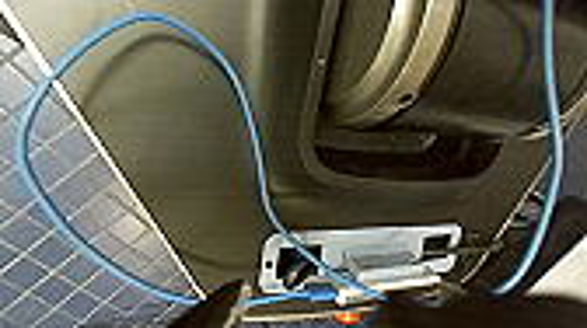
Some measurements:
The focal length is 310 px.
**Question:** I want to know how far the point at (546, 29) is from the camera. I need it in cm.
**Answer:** 16.8

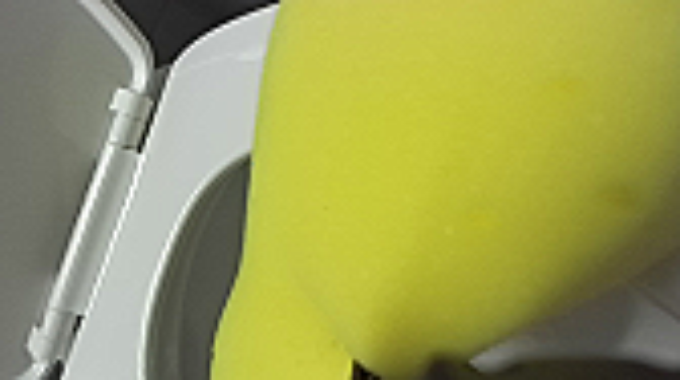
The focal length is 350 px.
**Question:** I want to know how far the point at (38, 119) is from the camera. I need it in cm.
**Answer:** 24.4

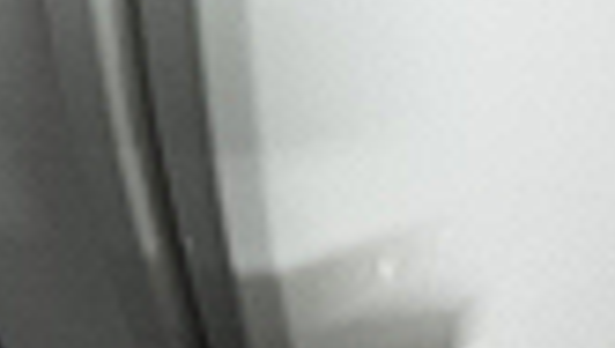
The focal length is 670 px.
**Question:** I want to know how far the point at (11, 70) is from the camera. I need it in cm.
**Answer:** 11.8

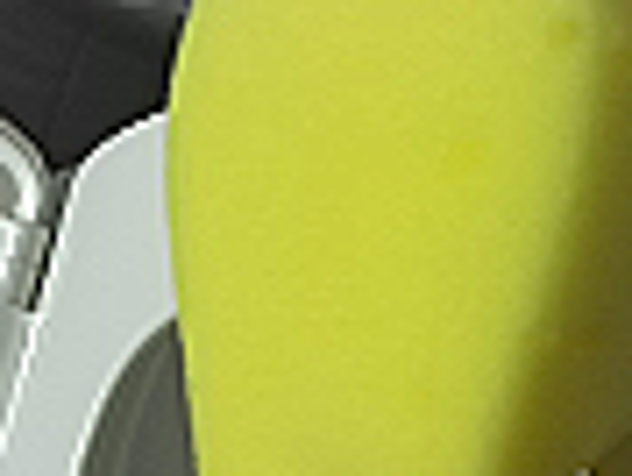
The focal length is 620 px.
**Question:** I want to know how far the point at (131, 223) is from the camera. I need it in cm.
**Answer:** 29.4

